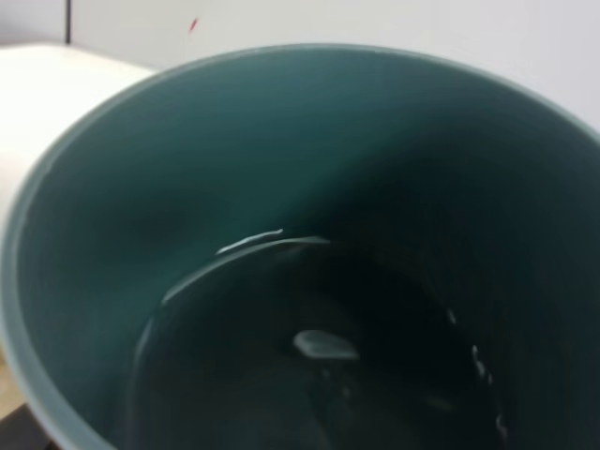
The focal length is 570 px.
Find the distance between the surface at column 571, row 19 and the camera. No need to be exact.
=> about 12 inches
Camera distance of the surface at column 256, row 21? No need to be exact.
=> about 13 inches
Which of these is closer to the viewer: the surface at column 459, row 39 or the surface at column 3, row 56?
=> the surface at column 3, row 56
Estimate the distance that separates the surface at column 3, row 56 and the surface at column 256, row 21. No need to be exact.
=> about 5 inches
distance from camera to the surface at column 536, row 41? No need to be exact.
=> about 12 inches
